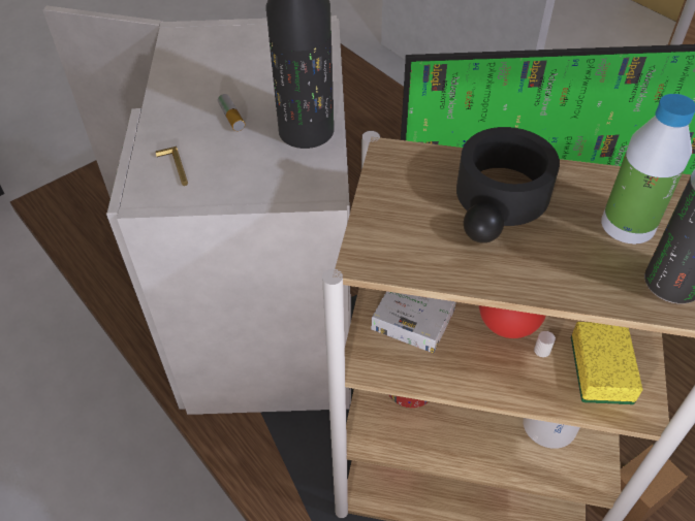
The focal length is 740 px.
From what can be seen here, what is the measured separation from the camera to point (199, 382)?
3.939 ft

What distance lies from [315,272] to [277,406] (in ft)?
1.214

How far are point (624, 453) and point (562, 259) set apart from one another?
64.6 centimetres

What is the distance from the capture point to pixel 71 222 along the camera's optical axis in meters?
1.586

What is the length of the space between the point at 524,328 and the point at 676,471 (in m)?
0.450

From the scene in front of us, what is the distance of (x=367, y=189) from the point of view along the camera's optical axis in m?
0.795

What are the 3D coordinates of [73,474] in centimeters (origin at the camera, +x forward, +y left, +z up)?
(188.6, 70.9, -55.4)

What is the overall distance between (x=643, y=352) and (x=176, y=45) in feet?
2.643

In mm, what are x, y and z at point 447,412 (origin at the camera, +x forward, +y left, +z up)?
(1052, -143, -217)

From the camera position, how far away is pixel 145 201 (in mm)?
924

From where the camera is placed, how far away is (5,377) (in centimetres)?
207.8

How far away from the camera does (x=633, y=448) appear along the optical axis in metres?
1.235

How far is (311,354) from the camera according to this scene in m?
1.150

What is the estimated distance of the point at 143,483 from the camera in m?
1.869

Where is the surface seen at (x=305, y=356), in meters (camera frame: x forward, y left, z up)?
(1.154, 0.067, -0.151)

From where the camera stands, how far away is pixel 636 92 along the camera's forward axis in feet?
4.115

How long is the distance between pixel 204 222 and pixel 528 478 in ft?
1.786
